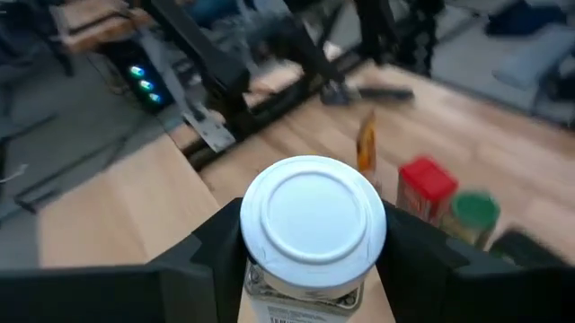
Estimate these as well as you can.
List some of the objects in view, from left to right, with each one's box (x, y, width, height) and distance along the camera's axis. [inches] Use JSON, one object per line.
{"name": "black object", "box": [66, 12, 65, 24], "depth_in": 63.4}
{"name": "black object", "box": [98, 39, 75, 75], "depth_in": 79.6}
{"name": "orange packet", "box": [356, 109, 25, 86], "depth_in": 16.8}
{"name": "spice container with red lid", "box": [396, 156, 62, 70], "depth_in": 13.8}
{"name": "spice jar with green lid", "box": [440, 191, 60, 58], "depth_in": 11.4}
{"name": "black object", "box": [485, 0, 82, 37], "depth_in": 79.1}

